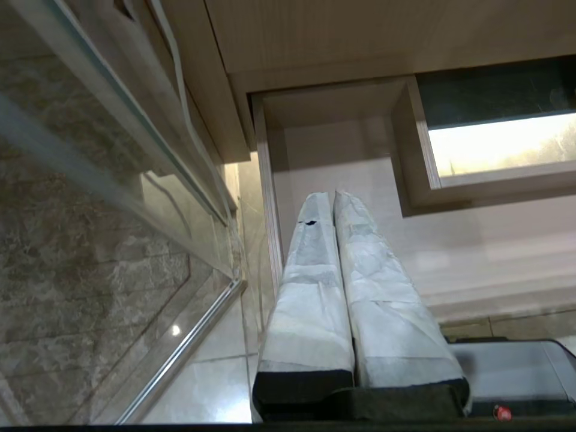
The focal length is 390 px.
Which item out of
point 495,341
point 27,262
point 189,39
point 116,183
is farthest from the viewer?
point 27,262

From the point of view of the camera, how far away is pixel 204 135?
63.5cm

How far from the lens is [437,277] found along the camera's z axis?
27.19 inches

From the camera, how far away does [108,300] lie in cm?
89.9

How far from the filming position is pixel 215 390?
0.864 metres

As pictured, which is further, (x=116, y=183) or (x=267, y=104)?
(x=267, y=104)

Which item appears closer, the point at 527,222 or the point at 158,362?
the point at 527,222

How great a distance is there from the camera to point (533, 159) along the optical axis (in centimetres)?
76.9

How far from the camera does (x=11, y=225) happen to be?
0.956 metres

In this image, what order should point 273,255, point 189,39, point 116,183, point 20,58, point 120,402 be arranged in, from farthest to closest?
point 120,402
point 273,255
point 189,39
point 116,183
point 20,58

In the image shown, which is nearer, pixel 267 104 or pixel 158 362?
pixel 267 104

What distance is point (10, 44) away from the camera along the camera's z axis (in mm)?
242

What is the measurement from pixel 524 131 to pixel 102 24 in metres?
0.788

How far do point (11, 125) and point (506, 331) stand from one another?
1016 mm

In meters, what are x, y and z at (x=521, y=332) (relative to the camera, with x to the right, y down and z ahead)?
(0.555, 0.277, 0.906)

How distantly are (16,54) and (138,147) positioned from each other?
18.3 cm

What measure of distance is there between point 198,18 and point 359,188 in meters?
0.414

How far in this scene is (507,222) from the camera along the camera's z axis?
716 millimetres

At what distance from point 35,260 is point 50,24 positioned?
2.675ft

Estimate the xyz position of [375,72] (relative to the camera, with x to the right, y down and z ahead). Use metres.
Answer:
(0.133, -0.221, 0.599)

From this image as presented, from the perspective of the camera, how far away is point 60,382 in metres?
0.855

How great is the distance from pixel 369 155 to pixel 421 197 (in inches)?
5.56

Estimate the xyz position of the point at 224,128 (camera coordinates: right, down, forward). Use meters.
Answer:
(-0.113, -0.150, 0.676)
